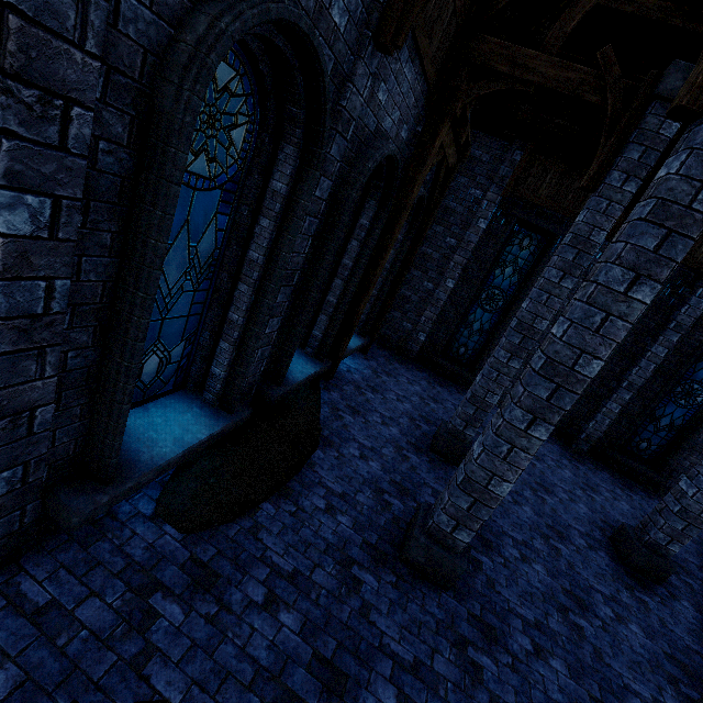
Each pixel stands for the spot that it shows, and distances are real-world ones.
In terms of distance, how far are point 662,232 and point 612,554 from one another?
6.61 meters

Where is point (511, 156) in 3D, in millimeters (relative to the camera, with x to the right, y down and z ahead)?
(4508, -5499, 9914)

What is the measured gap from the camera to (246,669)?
116 inches

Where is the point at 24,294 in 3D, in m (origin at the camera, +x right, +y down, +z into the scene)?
(-1.88, -0.33, 2.03)

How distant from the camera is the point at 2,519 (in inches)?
104

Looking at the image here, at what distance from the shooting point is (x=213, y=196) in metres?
3.52

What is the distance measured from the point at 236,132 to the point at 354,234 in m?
3.41

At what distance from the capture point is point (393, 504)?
548 centimetres

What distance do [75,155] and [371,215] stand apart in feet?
16.7

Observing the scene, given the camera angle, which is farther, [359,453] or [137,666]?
[359,453]

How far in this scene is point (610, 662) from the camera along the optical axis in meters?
4.54

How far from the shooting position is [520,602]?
4.80m

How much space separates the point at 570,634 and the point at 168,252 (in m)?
6.76

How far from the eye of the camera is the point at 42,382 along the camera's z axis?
2.39 m

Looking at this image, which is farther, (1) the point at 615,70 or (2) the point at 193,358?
(1) the point at 615,70

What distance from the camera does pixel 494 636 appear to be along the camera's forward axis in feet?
13.7

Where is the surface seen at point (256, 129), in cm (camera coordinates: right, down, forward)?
(-97, -227, 358)

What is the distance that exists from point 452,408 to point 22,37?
9.97 metres

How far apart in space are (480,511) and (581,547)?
13.4ft

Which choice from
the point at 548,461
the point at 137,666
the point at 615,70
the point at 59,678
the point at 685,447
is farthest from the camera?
the point at 685,447

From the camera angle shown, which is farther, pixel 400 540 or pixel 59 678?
pixel 400 540

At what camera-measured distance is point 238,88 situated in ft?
10.4

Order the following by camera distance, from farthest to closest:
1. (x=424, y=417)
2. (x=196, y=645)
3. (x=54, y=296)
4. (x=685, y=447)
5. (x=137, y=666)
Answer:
(x=685, y=447) → (x=424, y=417) → (x=196, y=645) → (x=137, y=666) → (x=54, y=296)
